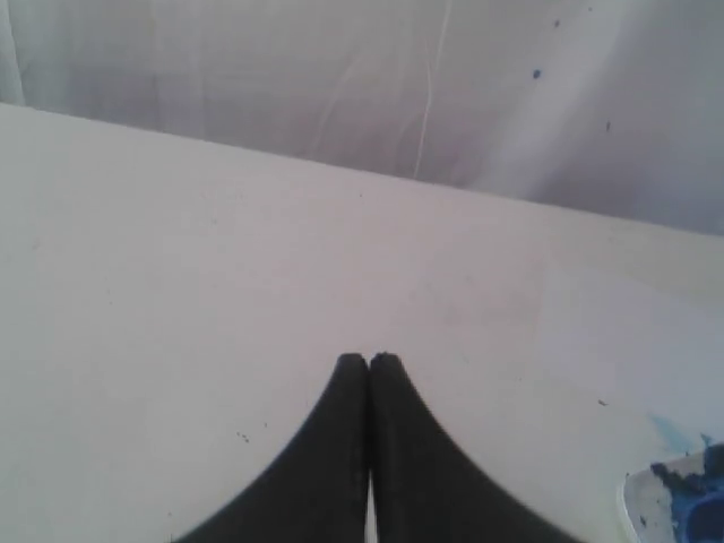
Input: From the viewpoint of this shot, is the spot at (172, 28) under 17 inches away?
Output: No
Input: The spot at (350, 474) or the spot at (129, 222), which one's closer?
Output: That would be the spot at (350, 474).
Input: Looking at this photo, what's the depth of the spot at (163, 242)?
Output: The camera is 18.0 inches from the spot at (163, 242).
Input: what is distance of the spot at (330, 348) to the camera
Output: Around 15.3 inches.
